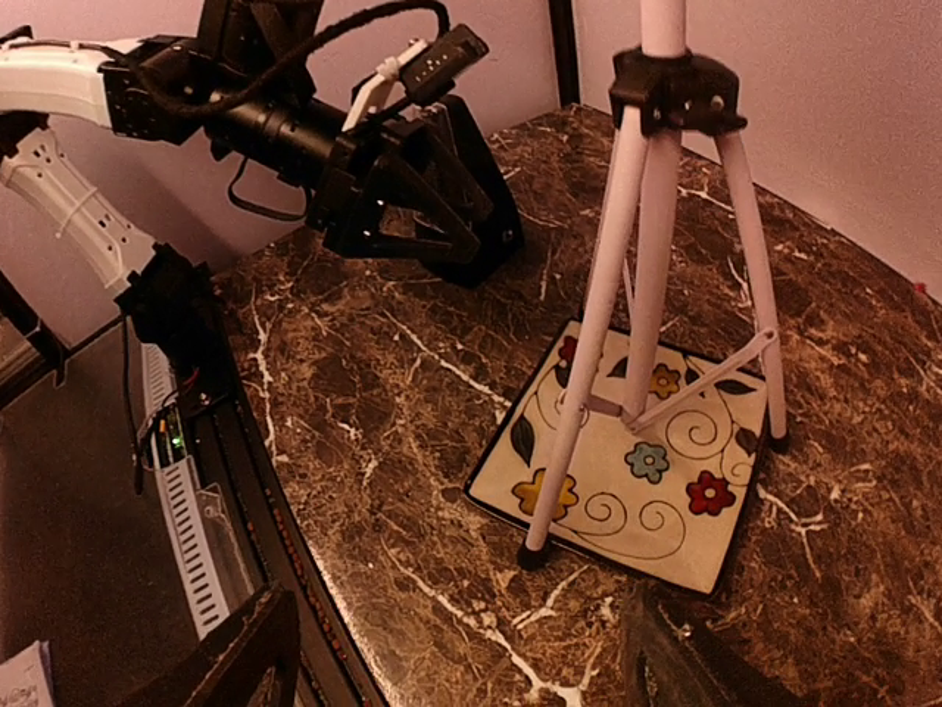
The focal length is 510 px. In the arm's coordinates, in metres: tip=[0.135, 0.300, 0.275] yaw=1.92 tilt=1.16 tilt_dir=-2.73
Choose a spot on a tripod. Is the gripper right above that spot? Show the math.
Tripod: at (648, 265)
Where the gripper would land: (524, 684)
Offset right in the picture ≈ 0.091 m
Offset up in the picture ≈ 0.181 m
Picture right, in the arm's axes = (cos(yaw), sin(yaw)) = (cos(1.92), sin(1.92)) = (-0.342, 0.940)
Picture up, in the arm's axes = (-sin(yaw), cos(yaw)) = (-0.940, -0.342)
Move = offset right * picture right + offset up * picture up = 0.091 * (-0.342, 0.940) + 0.181 * (-0.940, -0.342) = (-0.201, 0.024) m
Target = tip + move = (0.135, 0.300) + (-0.201, 0.024) = (-0.066, 0.324) m
Length of the move = sqrt((-0.201)^2 + 0.024^2) = 0.202 m
Lined up (within 0.02 m)? 0.202 >= 0.02, so no
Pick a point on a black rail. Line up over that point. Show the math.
Black rail: at (225, 483)
Where the gripper would land: (524, 684)
Offset right in the picture ≈ -0.275 m
Offset up in the picture ≈ 0.176 m
Picture right, in the arm's axes = (cos(yaw), sin(yaw)) = (cos(1.92), sin(1.92)) = (-0.342, 0.940)
Picture up, in the arm's axes = (-sin(yaw), cos(yaw)) = (-0.940, -0.342)
Move = offset right * picture right + offset up * picture up = -0.275 * (-0.342, 0.940) + 0.176 * (-0.940, -0.342) = (-0.071, -0.319) m
Target = tip + move = (0.135, 0.300) + (-0.071, -0.319) = (0.064, -0.019) m
Length of the move = sqrt((-0.071)^2 + (-0.319)^2) = 0.327 m
Lined up before the move (within 0.02 m)? 0.327 >= 0.02, so no
